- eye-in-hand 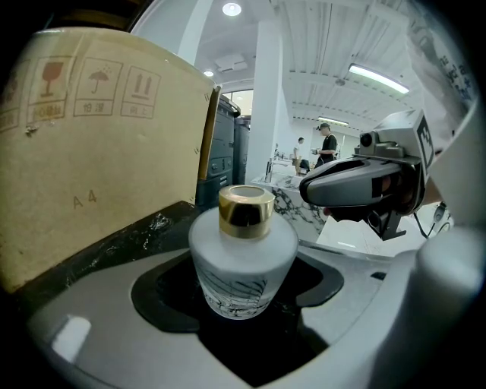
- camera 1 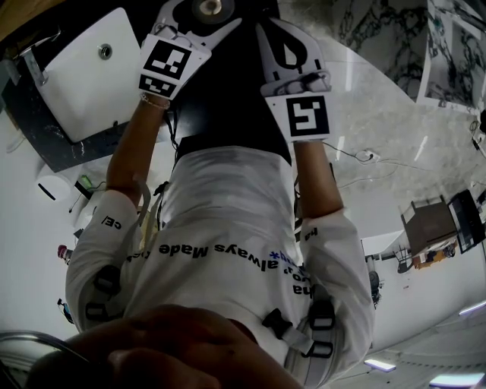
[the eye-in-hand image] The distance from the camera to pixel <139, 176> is 14.9 cm.
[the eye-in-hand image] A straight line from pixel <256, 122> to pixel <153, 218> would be 116.7 cm long.
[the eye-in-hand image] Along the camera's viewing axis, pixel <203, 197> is 82.7 cm out.
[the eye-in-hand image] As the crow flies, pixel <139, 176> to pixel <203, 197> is 69.1 cm.
